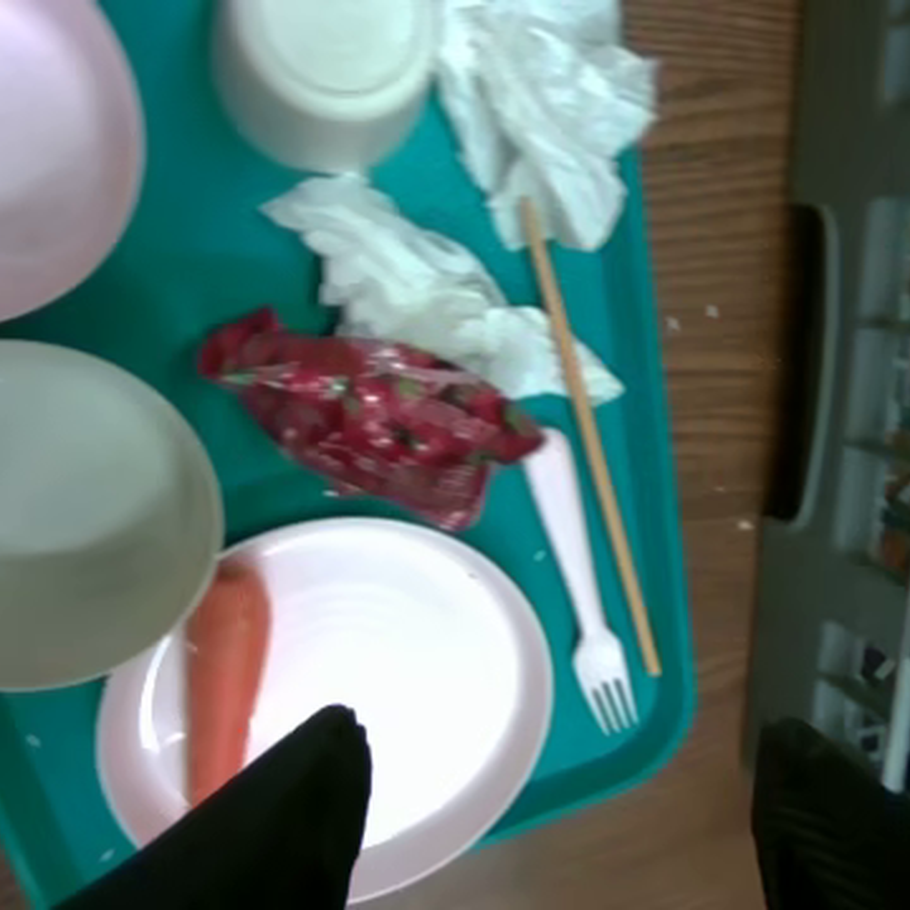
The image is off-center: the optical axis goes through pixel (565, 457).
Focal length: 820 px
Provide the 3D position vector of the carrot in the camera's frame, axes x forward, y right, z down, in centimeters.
[31.5, -13.0, 6.7]
